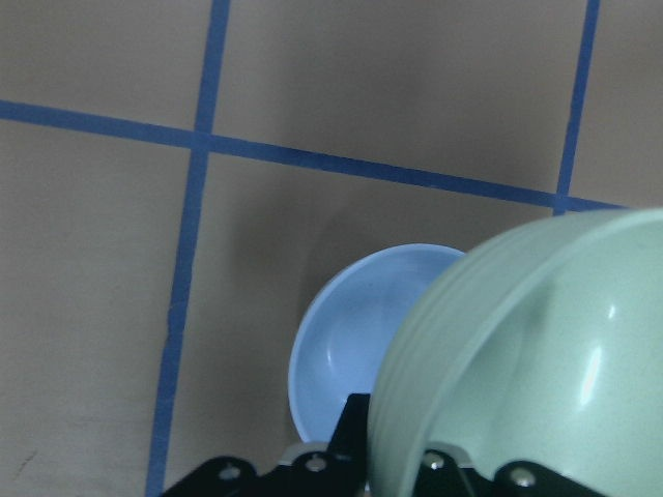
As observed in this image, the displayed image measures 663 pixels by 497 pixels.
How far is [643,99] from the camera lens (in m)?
0.341

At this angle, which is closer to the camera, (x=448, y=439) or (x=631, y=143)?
(x=448, y=439)

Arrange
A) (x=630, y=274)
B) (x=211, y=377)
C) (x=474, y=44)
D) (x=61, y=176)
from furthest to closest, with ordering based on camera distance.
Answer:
1. (x=474, y=44)
2. (x=211, y=377)
3. (x=61, y=176)
4. (x=630, y=274)

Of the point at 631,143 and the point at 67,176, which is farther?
the point at 631,143

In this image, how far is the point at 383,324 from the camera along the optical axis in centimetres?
29.7

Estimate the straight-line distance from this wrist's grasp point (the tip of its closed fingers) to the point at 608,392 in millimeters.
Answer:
92

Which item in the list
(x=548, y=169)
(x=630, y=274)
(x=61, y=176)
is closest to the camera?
(x=630, y=274)

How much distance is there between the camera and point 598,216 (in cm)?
12.6

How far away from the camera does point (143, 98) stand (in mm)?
262

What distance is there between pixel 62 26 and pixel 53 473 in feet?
0.797

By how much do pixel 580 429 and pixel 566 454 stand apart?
0.43 inches

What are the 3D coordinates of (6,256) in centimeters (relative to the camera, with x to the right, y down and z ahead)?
(-17.3, 0.3, 25.2)

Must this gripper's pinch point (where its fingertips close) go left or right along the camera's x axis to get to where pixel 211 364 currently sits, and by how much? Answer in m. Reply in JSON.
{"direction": "left", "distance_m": 0.085}

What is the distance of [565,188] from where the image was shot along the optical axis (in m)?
0.332

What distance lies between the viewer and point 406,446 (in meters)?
0.109

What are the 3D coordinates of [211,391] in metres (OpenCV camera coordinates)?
(-0.073, 0.084, 0.285)

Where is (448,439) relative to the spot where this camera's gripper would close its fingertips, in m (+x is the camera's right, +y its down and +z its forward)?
(0.028, 0.010, 0.012)

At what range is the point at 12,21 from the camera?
24.4cm

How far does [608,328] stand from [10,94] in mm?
296

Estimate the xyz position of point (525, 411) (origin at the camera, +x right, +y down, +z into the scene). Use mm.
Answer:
(72, 61, 181)

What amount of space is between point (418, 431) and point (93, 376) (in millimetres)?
224

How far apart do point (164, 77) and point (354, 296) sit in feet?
0.534

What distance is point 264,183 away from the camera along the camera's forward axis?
0.281 m

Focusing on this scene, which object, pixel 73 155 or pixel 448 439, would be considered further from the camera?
pixel 73 155

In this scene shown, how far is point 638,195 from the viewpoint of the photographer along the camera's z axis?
348 mm

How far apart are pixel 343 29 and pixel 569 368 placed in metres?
0.220

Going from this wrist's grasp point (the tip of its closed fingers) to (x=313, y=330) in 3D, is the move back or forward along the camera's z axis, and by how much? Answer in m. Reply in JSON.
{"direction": "forward", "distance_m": 0.103}
